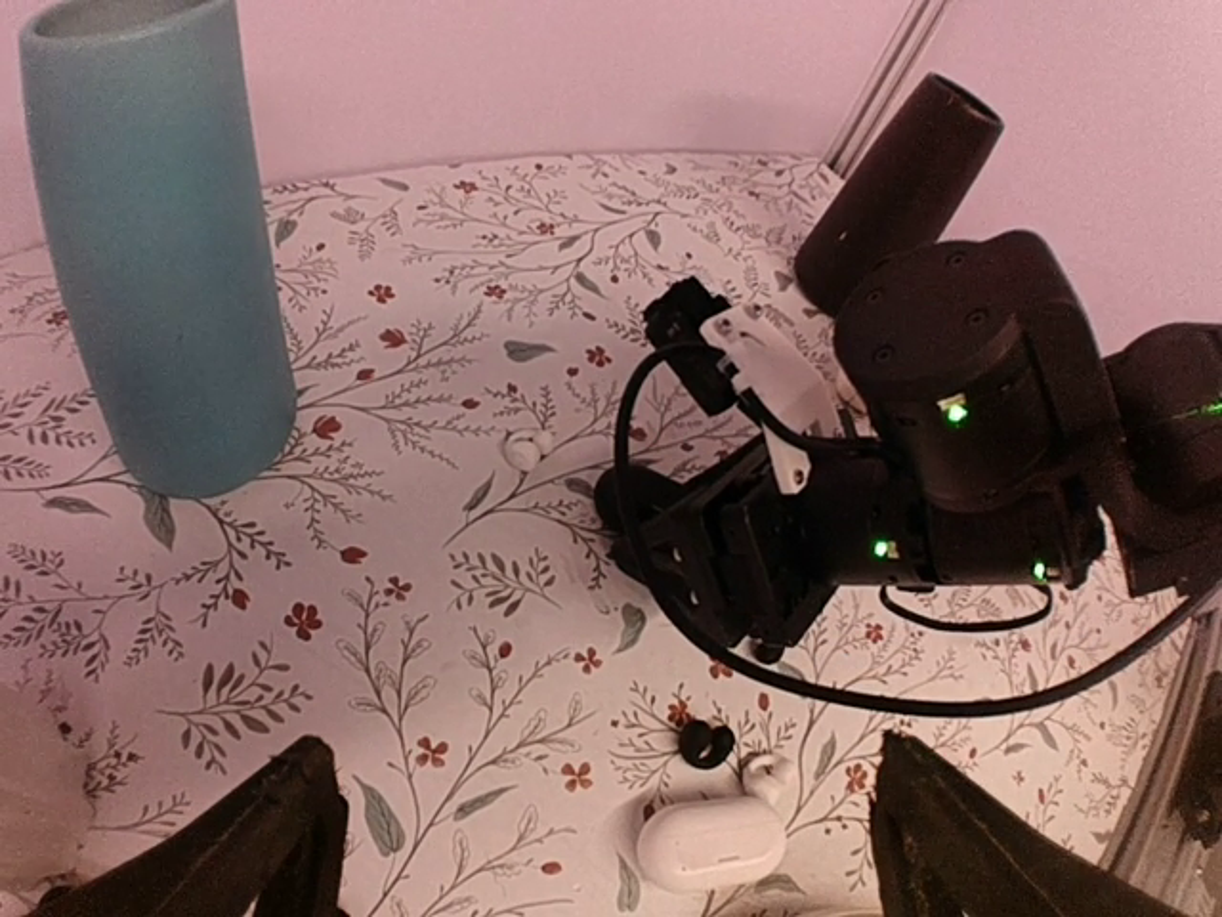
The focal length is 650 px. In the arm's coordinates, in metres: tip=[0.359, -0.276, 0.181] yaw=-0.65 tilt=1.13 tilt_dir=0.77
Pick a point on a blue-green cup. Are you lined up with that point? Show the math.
Blue-green cup: at (138, 109)
Spot straight below the gripper: (471, 836)
Error right in the picture ~ -0.143 m
Error up in the picture ~ 0.139 m
Picture right, in the arm's axes = (cos(yaw), sin(yaw)) = (cos(-0.65), sin(-0.65)) = (0.796, -0.605)
Picture up, in the arm's axes = (-sin(yaw), cos(yaw)) = (0.605, 0.796)
Move = error right * picture right + error up * picture up = -0.143 * (0.796, -0.605) + 0.139 * (0.605, 0.796) = (-0.030, 0.197) m
New position = tip + move = (0.359, -0.276) + (-0.030, 0.197) = (0.329, -0.079) m
Length of the move = sqrt((-0.030)**2 + 0.197**2) = 0.199 m
Lined up (within 0.02 m)? 0.199 >= 0.02, so no
